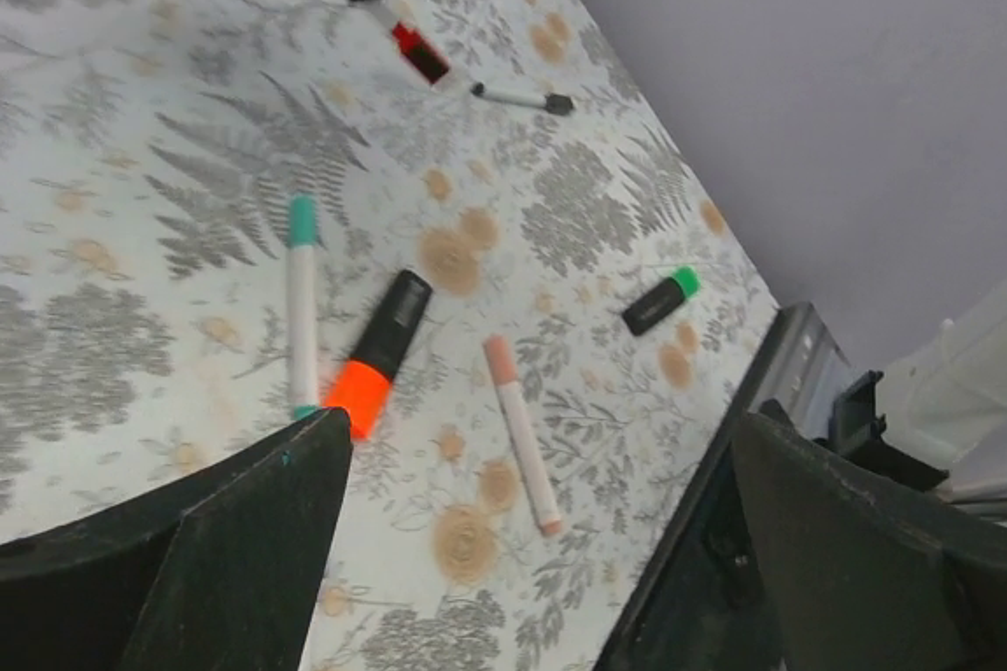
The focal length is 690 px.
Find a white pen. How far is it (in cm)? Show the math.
Pixel: (499, 358)
Edges: (494, 338), (553, 534)
Size in pixels = √((553 − 494)² + (534 − 338)²) = 205 px
Physical size ≈ 12.2 cm
Depth = focal length × physical size ÷ size in pixels = 690 × 12.2 ÷ 205 = 41.1 cm
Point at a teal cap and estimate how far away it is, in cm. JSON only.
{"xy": [302, 212], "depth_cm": 35.9}
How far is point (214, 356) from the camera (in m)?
0.31
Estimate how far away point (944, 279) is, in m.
0.70
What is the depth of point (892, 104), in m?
0.65
